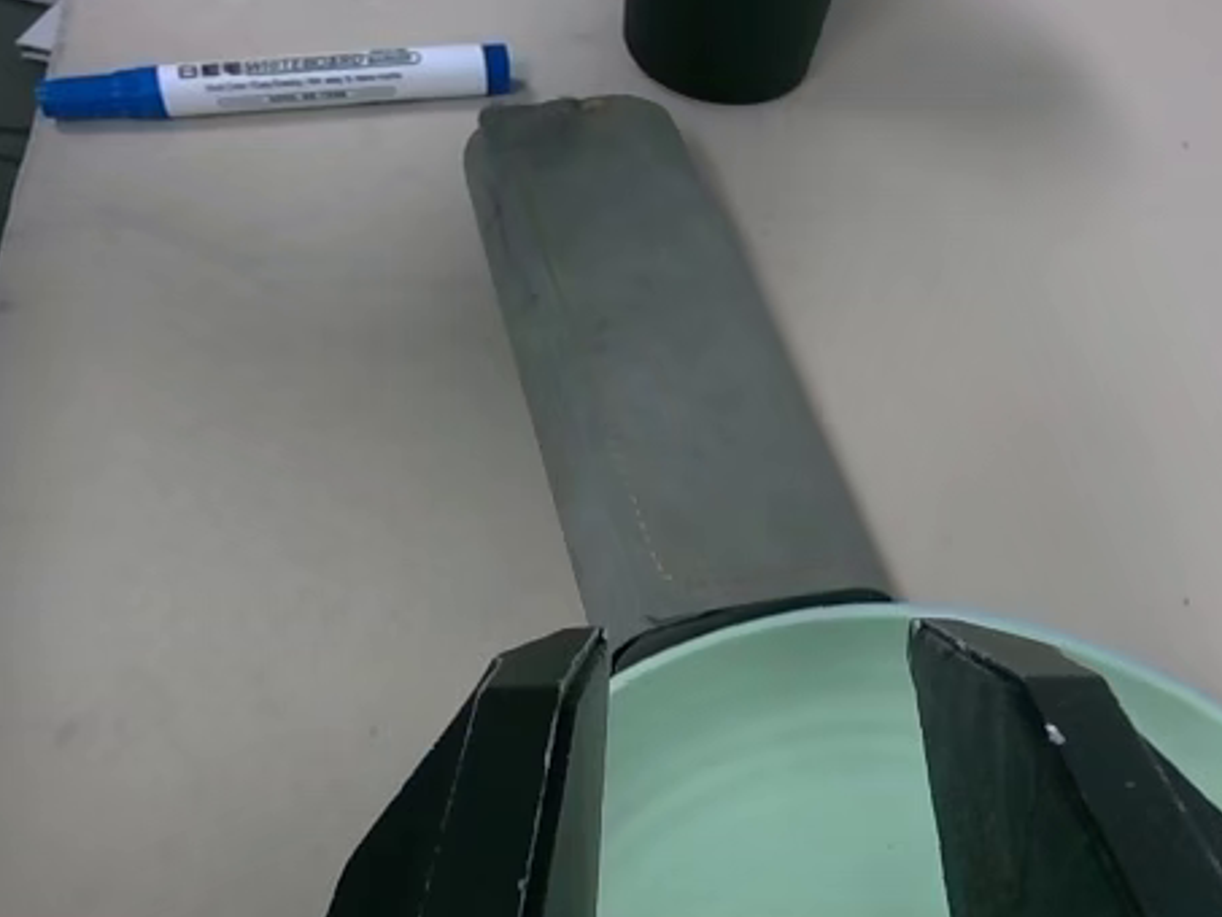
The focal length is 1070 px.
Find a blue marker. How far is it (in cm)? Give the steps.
Pixel: (276, 87)
Opposite edges: (38, 101), (512, 68)
Span in pixels = sqrt((512 - 38)^2 + (101 - 68)^2) = 475 px
True span: about 11.3 cm
Depth = focal length * true span / span in pixels = 1070 * 11.3 / 475 = 25.5 cm
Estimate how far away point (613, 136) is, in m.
0.234
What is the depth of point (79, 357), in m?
0.218
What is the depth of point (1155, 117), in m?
0.294
